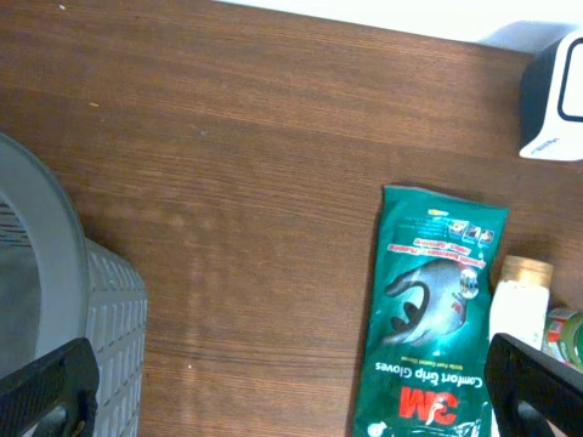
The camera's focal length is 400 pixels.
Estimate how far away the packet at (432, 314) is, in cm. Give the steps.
Actual size ≈ 12.4 cm
Edge pixels: (372, 310), (487, 319)
Size in pixels = √((487 - 372)² + (319 - 310)²) = 115 px
Depth = focal length × actual size / size in pixels = 400 × 12.4 / 115 = 43.1 cm
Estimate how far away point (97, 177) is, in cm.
43.5
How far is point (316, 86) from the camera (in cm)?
47.4
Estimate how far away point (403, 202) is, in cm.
44.5
